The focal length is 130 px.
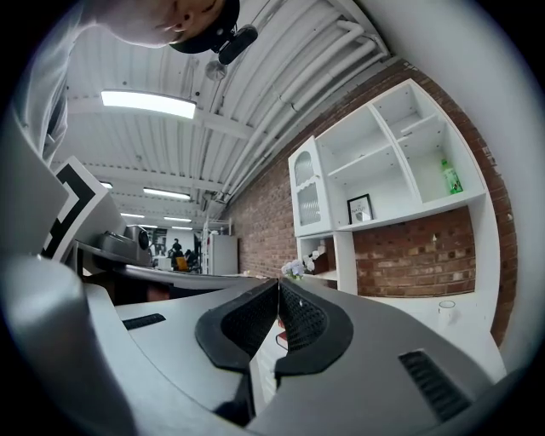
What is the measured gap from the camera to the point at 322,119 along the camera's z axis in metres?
1.148

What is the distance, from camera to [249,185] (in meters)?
2.581

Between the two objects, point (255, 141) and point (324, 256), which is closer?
point (324, 256)

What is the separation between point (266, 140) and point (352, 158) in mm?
1134

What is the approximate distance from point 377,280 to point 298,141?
1599mm

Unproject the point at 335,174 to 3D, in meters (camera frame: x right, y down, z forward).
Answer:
(0.341, -0.239, 0.693)

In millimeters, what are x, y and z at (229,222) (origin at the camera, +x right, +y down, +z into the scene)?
(-1254, 181, 3310)

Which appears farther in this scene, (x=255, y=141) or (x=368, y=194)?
(x=255, y=141)

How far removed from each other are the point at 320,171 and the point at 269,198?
3.874ft

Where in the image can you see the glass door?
(307, 192)

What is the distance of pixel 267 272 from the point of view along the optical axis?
1669 millimetres

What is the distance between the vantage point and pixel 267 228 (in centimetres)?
179.2

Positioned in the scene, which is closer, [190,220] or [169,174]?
[169,174]

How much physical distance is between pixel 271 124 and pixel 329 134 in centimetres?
104.8

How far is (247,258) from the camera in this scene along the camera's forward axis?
7.494 ft

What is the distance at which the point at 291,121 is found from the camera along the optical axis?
51.51 inches

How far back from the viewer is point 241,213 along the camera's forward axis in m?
2.804

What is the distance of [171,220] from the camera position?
398.9cm
